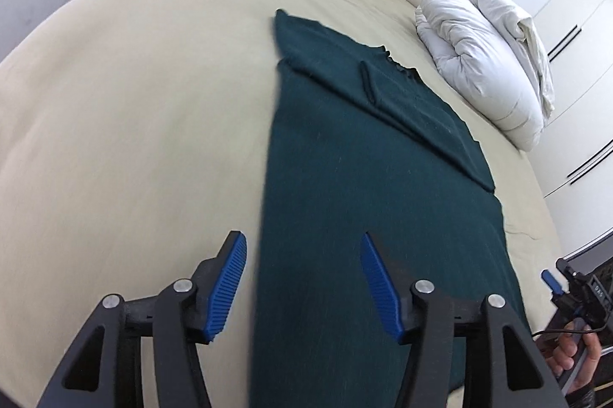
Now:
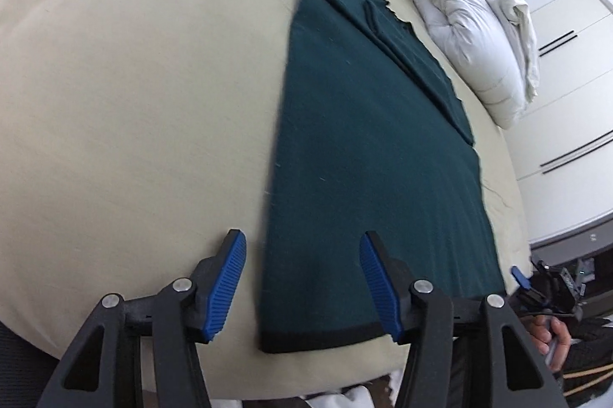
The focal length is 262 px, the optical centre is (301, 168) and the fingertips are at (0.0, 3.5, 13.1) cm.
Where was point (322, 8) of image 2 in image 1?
[308, 94]
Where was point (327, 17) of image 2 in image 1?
[314, 105]
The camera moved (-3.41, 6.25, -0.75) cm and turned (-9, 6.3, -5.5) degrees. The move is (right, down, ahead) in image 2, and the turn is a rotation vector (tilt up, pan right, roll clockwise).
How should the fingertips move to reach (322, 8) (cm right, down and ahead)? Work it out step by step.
Same point in image 1: (308, 94)
Lens distortion: too large to triangulate
Depth by eye ≈ 24.7 cm
Right of the camera ≈ 2.3 cm
Down from the camera ≈ -17.5 cm
From the fingertips = (right, down, depth) - fingertips = (2.3, -17.5, 24.7) - (0.0, 3.5, 13.1) = (2.3, -21.0, 11.6) cm
If I closed now, would that point be between the fingertips? no
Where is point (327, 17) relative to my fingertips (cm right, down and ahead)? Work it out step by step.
Same point in image 1: (314, 105)
Lens distortion: too large to triangulate
Depth by eye ≈ 24.7 cm
Right of the camera ≈ 2.8 cm
Down from the camera ≈ -16.2 cm
From the fingertips = (right, down, depth) - fingertips = (2.8, -16.2, 24.7) - (0.0, 3.5, 13.1) = (2.8, -19.7, 11.6) cm
If I closed now, would that point be between the fingertips? no
